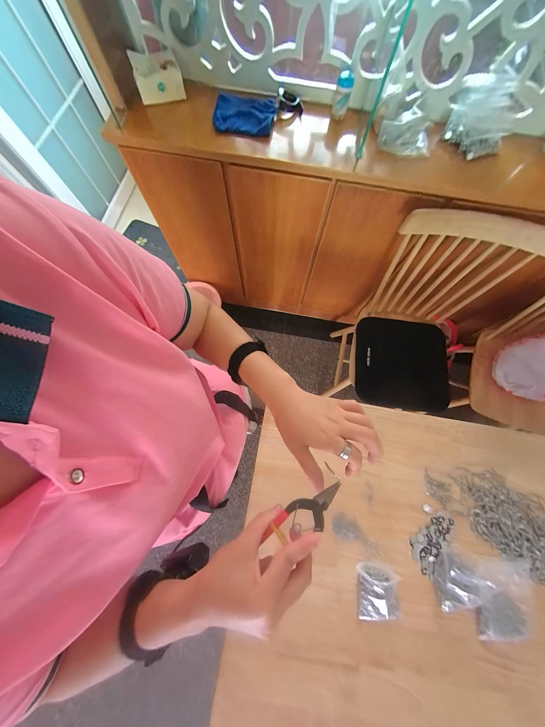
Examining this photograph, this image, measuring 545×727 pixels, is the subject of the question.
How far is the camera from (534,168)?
694 millimetres

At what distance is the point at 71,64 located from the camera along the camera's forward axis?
115.9 centimetres

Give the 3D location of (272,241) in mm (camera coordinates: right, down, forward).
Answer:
(-1, -529, 1007)

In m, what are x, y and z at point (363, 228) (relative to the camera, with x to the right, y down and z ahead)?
(0.327, -0.484, 0.835)

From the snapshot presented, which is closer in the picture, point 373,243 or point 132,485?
point 132,485

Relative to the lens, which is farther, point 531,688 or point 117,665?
point 531,688

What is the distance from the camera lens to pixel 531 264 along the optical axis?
83.9cm

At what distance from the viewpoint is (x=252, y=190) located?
2.538 feet

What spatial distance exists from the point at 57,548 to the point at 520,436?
0.92 meters

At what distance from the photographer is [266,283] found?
129.4 cm

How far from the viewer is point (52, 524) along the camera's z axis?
6.66 inches

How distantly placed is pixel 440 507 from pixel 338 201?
2.988 feet

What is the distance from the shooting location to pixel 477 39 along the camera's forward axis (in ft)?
1.77

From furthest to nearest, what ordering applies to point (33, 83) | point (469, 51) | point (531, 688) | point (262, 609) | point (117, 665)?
point (33, 83) → point (469, 51) → point (531, 688) → point (117, 665) → point (262, 609)

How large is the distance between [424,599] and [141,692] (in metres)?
1.20

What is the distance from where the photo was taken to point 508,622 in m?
0.49

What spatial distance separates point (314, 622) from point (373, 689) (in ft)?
0.54

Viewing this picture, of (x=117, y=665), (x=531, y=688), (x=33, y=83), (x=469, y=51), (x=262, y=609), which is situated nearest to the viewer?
(x=262, y=609)

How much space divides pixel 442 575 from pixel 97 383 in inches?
29.84

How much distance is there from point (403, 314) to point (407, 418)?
0.61m

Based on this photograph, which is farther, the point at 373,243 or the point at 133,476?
the point at 373,243

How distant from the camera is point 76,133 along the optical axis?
1.29 m

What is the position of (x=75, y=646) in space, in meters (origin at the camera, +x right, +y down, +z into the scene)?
(-0.218, 0.314, 0.257)
